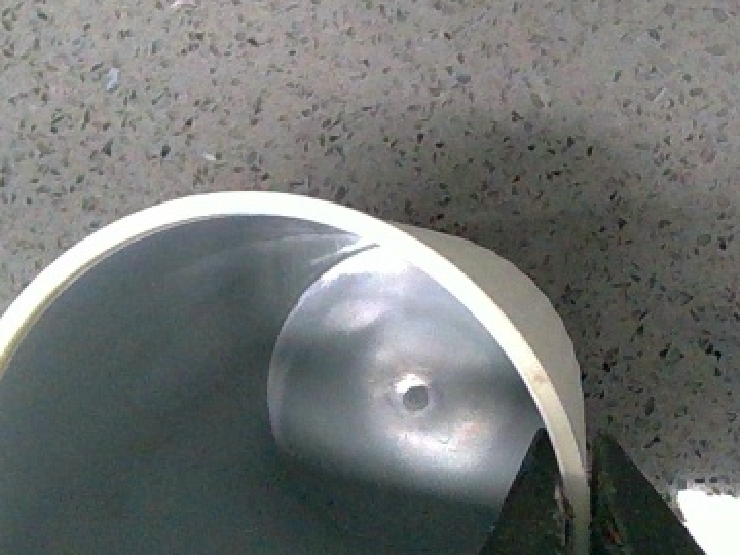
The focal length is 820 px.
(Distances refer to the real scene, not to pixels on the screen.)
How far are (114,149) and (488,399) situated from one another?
115mm

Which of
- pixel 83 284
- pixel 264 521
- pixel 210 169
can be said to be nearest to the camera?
pixel 83 284

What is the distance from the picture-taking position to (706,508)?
0.581 feet

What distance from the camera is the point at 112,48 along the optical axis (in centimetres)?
21.8

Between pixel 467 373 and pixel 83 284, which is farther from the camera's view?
pixel 467 373

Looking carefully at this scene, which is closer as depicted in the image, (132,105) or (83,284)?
(83,284)

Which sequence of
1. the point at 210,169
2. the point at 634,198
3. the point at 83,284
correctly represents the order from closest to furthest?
the point at 83,284, the point at 634,198, the point at 210,169

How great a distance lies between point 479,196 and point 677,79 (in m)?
0.053

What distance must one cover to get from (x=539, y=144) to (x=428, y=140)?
0.087 feet

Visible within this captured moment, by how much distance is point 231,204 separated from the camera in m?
0.096

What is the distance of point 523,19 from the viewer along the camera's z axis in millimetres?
190

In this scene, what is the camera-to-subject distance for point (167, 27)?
21.4 centimetres

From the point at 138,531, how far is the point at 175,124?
4.44 inches

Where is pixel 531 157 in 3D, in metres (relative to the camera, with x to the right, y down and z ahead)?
(0.038, -0.028, 0.189)

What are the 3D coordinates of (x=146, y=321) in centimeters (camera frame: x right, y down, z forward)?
(-3.3, 0.7, 12.9)

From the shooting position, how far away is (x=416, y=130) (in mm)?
196

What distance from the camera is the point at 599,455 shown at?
9.1 cm

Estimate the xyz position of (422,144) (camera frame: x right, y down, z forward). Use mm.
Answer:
(13, -32, 196)

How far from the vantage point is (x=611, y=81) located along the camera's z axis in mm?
185

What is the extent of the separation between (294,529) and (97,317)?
0.072 meters

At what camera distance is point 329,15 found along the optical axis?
0.666 feet

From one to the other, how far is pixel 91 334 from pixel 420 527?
88mm
